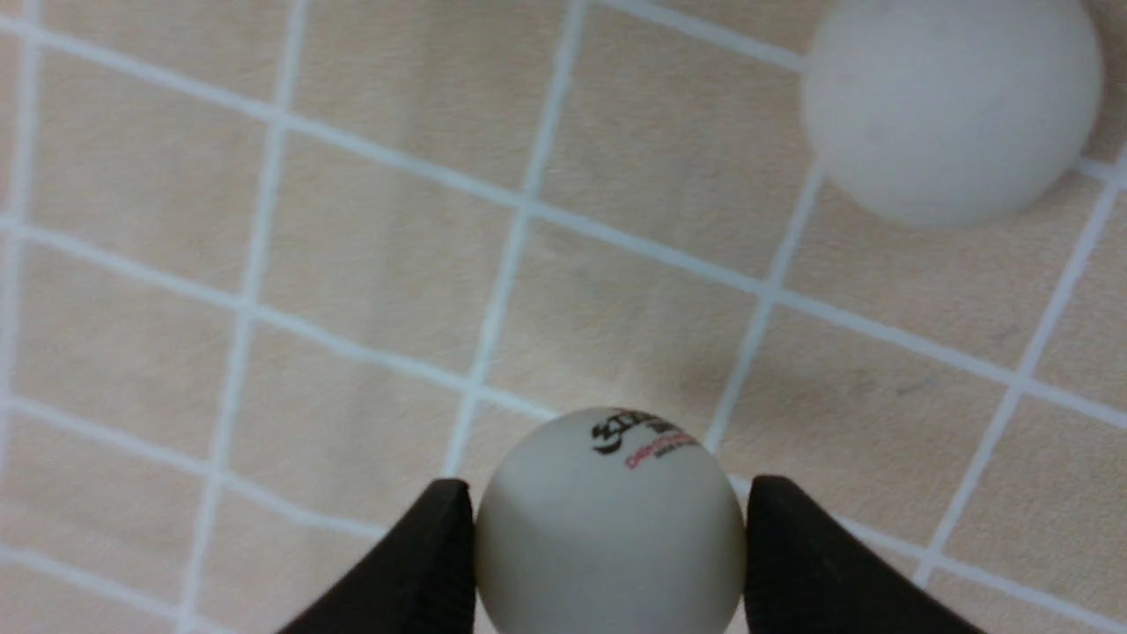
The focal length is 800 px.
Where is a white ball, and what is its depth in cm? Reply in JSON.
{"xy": [608, 549], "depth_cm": 9.8}
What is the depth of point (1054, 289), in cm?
14.5
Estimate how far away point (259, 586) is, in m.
0.176
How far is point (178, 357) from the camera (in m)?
0.164
